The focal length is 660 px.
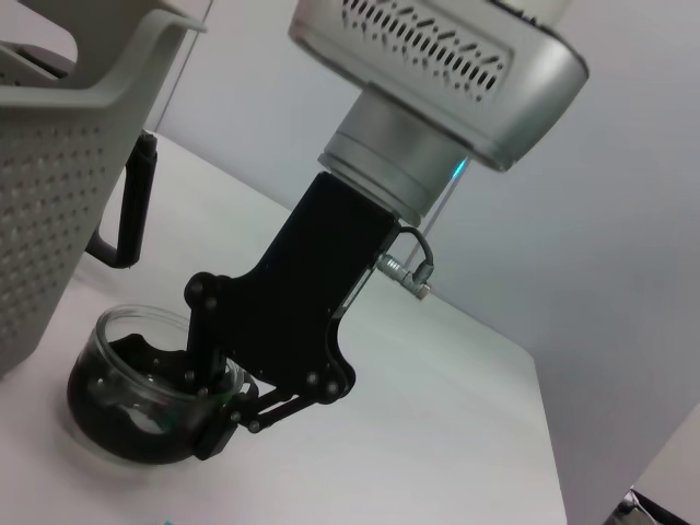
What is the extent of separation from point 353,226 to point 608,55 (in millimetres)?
636

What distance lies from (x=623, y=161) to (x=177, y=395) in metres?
0.669

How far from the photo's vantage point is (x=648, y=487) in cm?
237.5

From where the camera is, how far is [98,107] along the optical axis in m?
0.241

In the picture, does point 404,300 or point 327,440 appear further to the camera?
point 404,300

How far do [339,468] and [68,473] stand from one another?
0.163 meters

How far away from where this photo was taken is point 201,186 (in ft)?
2.572

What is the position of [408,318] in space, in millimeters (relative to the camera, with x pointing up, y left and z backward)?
(-57, -72, -730)

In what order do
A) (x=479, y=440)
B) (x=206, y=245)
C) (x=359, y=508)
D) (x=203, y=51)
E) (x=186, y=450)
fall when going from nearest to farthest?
(x=186, y=450)
(x=359, y=508)
(x=479, y=440)
(x=206, y=245)
(x=203, y=51)

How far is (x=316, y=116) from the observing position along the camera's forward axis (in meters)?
0.873

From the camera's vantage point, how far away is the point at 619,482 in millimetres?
880

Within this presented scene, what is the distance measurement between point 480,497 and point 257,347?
0.252m

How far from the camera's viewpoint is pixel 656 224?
804 millimetres

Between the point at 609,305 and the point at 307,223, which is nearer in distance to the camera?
the point at 307,223

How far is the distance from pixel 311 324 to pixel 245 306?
2.9cm

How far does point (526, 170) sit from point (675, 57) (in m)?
0.202

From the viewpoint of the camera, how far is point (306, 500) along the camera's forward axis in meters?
0.358

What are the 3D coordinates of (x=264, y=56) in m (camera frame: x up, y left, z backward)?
(0.275, 0.102, -0.871)

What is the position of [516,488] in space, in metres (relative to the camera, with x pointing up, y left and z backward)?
(-0.164, -0.129, -0.497)

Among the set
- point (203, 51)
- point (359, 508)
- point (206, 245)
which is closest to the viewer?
point (359, 508)

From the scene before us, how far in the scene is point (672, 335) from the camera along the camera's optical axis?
2.711ft

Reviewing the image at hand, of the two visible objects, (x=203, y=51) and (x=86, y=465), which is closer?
(x=86, y=465)

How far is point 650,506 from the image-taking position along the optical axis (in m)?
2.391
